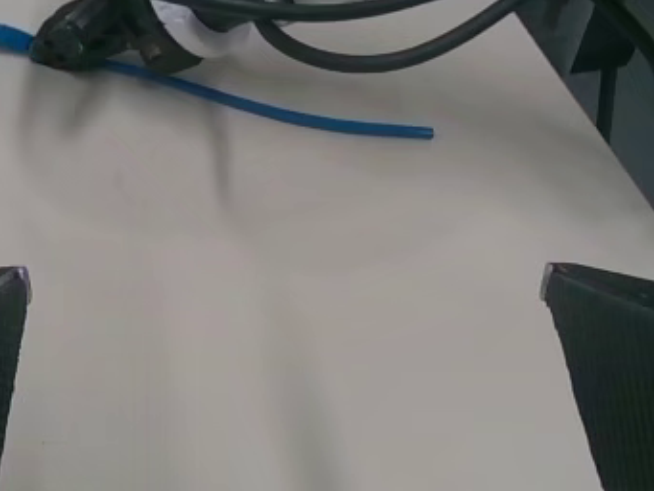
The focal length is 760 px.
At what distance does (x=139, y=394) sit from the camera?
0.247 m

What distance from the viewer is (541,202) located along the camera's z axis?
0.329m

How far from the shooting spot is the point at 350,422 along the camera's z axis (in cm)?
24.4

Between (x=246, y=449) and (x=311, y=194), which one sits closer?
(x=246, y=449)

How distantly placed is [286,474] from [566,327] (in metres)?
0.147

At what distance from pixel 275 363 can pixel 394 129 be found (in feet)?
0.470

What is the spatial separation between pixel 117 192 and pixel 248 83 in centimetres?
9.8

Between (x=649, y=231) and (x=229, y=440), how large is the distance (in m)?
0.192

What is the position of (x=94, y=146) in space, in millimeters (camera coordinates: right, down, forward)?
(-107, -46, 339)

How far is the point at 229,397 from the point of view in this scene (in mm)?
248

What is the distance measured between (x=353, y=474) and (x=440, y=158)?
163mm

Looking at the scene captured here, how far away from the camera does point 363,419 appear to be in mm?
245

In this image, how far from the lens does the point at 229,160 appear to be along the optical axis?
0.336 meters

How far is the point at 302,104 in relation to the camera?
0.367m

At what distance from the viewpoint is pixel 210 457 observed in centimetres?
23.2

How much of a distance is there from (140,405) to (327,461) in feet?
0.205

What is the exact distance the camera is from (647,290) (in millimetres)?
88

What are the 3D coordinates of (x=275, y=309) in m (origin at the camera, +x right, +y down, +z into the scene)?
(-0.019, 0.023, 0.277)

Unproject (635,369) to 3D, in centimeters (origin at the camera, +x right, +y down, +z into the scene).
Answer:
(3.3, 1.3, 8.6)

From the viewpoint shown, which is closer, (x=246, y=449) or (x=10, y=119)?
(x=246, y=449)
